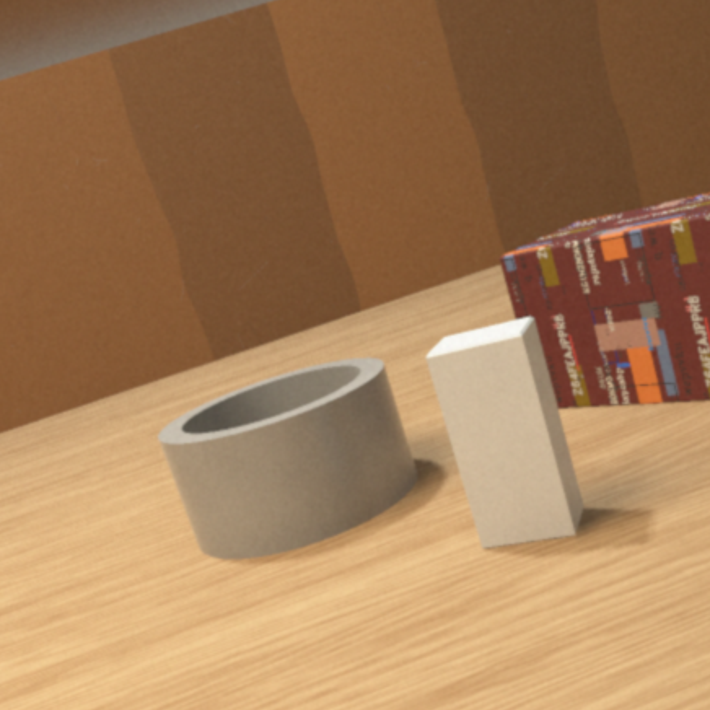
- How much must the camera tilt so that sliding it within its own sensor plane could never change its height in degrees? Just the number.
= 80
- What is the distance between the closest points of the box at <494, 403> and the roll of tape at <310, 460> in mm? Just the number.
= 57
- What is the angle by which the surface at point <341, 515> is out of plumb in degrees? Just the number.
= 0
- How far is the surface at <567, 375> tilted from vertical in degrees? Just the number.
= 0
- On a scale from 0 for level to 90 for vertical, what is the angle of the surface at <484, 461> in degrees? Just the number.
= 90
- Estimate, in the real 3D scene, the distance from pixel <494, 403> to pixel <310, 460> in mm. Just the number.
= 88
